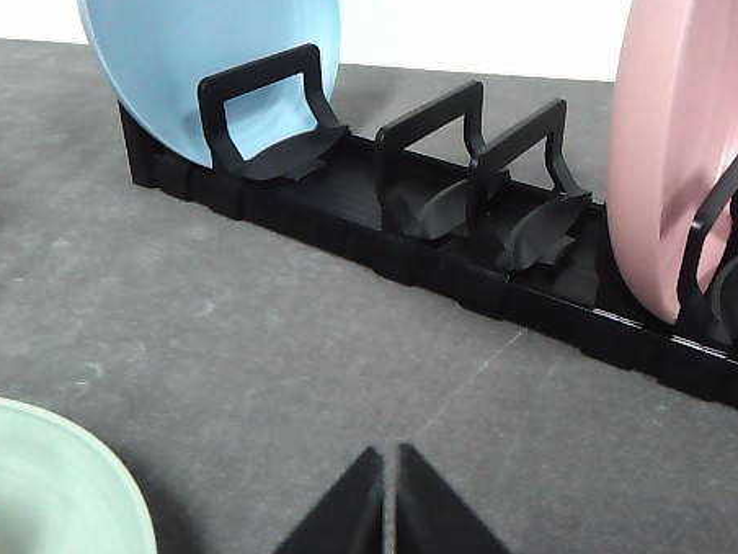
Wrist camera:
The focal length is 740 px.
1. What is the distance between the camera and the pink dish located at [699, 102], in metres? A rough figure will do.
0.36
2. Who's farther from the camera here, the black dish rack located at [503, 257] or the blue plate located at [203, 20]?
blue plate
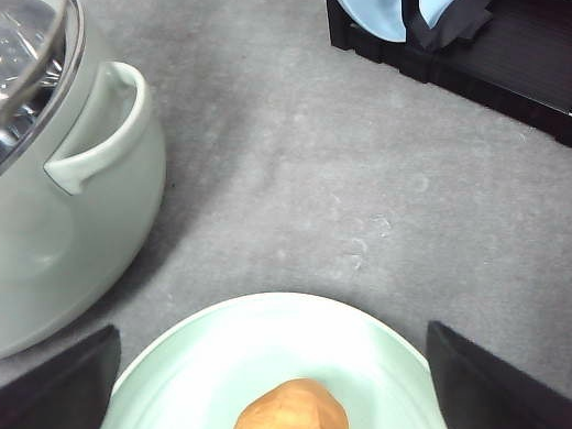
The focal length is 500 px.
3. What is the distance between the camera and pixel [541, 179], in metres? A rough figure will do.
0.33
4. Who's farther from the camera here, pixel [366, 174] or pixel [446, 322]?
pixel [366, 174]
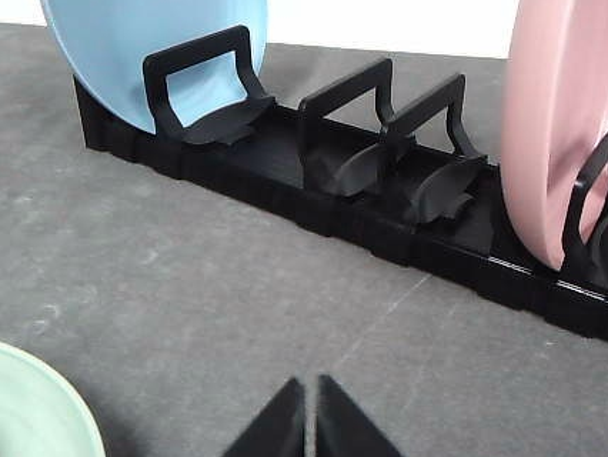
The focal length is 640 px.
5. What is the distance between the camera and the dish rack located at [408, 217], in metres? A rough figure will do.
0.36
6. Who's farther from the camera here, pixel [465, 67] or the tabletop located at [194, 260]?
pixel [465, 67]
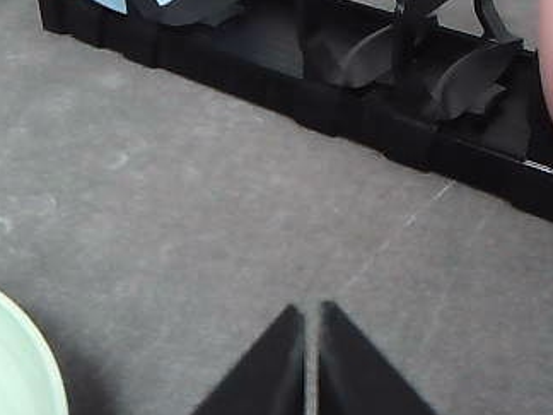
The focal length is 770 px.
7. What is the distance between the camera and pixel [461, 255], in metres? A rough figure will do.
0.32
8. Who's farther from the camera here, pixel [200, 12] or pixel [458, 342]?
pixel [200, 12]
